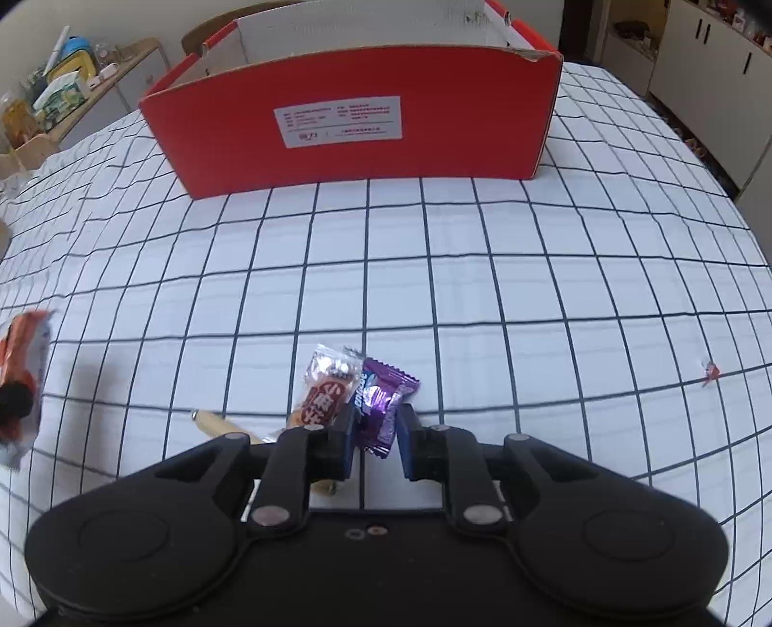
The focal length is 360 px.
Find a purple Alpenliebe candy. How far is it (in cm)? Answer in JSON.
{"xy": [384, 386], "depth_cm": 15.1}
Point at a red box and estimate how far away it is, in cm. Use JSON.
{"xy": [323, 90], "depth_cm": 17.6}
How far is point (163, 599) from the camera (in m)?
0.03
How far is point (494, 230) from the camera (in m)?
0.22
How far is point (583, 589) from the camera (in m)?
0.04
